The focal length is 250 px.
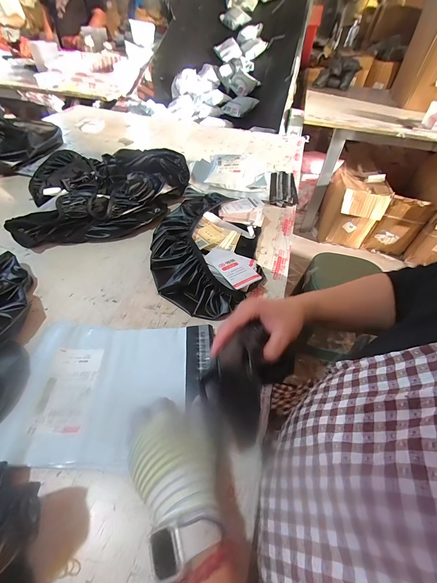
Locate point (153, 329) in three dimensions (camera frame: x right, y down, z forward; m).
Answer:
(-0.120, 0.071, 0.470)

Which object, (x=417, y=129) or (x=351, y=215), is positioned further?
(x=351, y=215)

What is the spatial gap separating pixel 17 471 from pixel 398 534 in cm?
40.1

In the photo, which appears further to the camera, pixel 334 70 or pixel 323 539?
pixel 334 70

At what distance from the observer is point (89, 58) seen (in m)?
1.721

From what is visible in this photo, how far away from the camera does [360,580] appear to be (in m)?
0.166

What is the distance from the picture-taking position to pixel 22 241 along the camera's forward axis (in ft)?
1.903

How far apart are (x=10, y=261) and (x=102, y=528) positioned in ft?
1.635

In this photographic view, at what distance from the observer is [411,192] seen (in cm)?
179.5

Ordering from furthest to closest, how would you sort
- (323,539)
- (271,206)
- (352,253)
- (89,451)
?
(352,253), (271,206), (89,451), (323,539)

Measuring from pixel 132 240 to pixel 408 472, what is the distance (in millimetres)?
630

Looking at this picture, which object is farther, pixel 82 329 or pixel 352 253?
pixel 352 253

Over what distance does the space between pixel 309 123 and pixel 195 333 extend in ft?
5.172

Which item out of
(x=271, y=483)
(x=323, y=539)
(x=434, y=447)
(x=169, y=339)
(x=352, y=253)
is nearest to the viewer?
(x=434, y=447)

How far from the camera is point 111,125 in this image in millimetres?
1363

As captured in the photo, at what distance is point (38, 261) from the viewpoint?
1.872 feet

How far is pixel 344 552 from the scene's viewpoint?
0.589ft

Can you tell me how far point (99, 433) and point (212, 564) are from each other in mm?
213

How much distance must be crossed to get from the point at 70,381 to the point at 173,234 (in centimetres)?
36.4

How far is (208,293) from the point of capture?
507mm

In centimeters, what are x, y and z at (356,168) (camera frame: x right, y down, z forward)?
(105.5, -94.0, 193.4)

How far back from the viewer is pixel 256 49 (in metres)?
1.818

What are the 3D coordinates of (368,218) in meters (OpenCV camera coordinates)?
(1.035, -0.504, 1.746)
